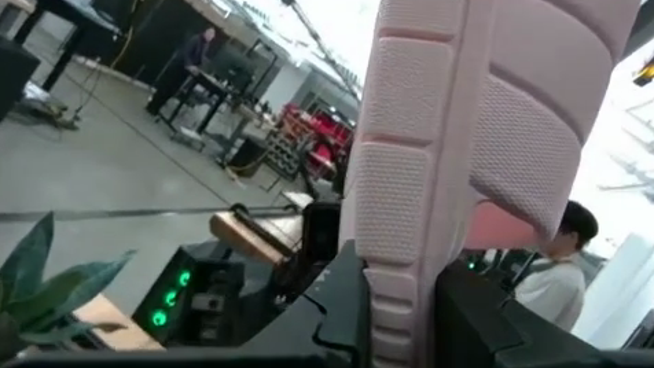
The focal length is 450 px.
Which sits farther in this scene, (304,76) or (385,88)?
(304,76)

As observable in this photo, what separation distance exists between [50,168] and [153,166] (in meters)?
1.366

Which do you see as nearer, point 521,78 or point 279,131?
point 521,78

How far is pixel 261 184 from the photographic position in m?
5.237

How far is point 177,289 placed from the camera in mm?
2122

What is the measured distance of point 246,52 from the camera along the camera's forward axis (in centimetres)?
510.0

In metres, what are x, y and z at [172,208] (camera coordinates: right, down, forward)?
(-1.345, 0.211, 4.003)

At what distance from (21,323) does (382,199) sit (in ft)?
1.703

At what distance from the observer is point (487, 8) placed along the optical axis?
82 millimetres

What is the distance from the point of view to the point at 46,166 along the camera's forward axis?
131.01 inches

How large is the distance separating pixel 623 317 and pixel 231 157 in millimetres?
4272

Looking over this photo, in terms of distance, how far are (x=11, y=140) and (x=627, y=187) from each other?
16.990ft

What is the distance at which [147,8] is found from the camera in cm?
497.5

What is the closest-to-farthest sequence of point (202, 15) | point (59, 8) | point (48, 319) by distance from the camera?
point (48, 319)
point (59, 8)
point (202, 15)

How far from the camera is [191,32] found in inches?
198.51

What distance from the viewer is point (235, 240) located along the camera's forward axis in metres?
1.838

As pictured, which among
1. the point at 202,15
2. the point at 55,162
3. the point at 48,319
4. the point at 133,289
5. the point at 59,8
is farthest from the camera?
the point at 202,15

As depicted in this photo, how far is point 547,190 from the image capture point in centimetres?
9.1

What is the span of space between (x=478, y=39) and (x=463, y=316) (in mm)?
51

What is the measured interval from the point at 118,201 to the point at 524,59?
149.52 inches

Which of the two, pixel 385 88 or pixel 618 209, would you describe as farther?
pixel 618 209

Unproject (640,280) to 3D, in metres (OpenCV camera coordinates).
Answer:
(2.795, 0.863, 3.722)

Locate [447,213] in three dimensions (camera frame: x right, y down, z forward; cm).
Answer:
(2.3, 0.6, 8.4)
